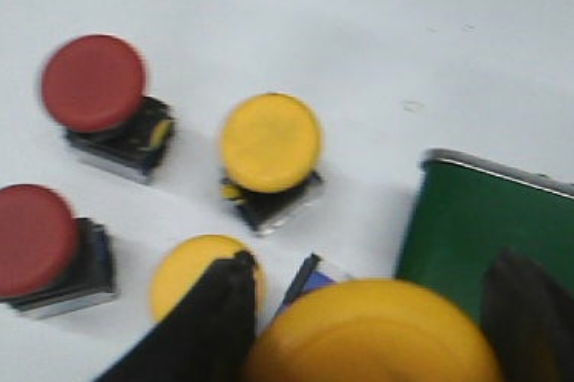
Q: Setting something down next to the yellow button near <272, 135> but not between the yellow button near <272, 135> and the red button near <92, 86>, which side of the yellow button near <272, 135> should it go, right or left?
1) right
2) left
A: 1) right
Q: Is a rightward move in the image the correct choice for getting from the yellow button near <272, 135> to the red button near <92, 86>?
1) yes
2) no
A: 2) no
